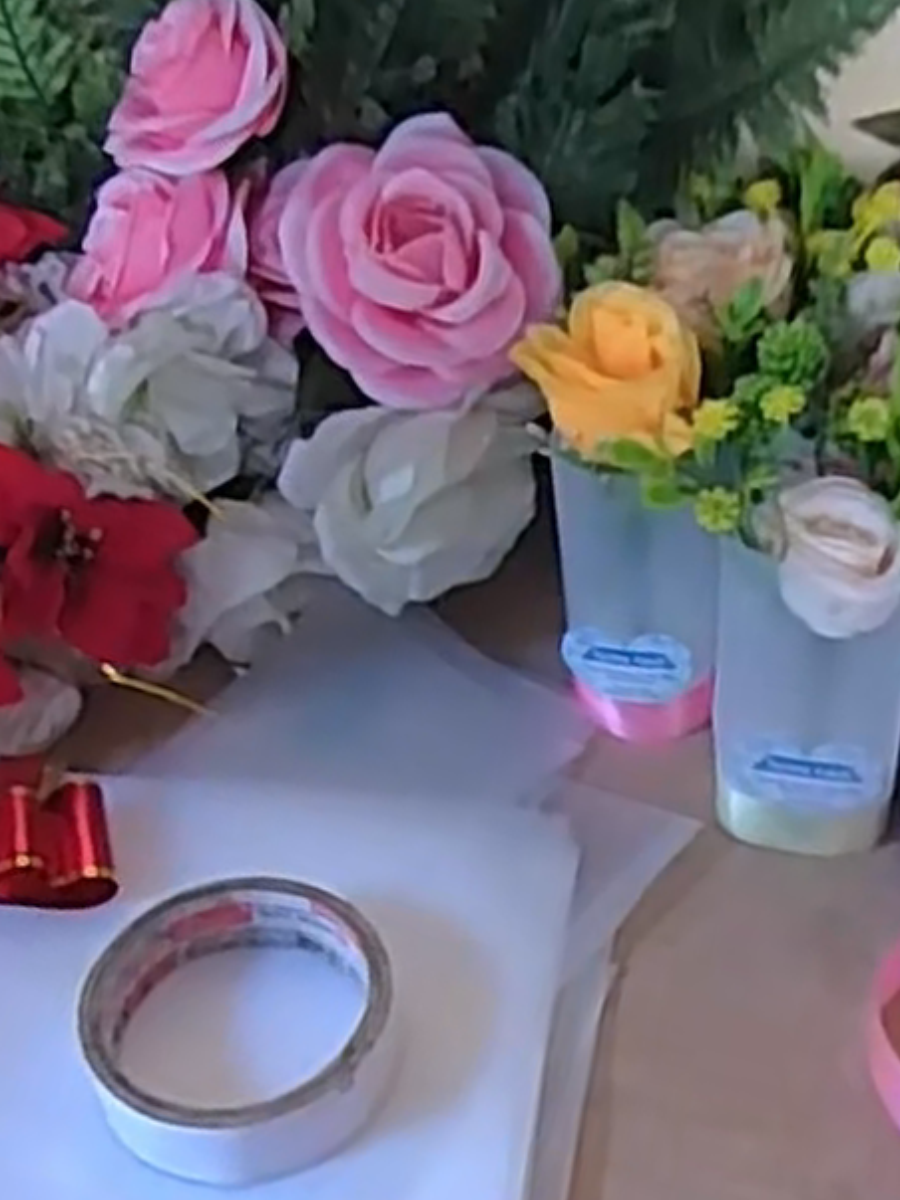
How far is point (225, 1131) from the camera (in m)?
0.417
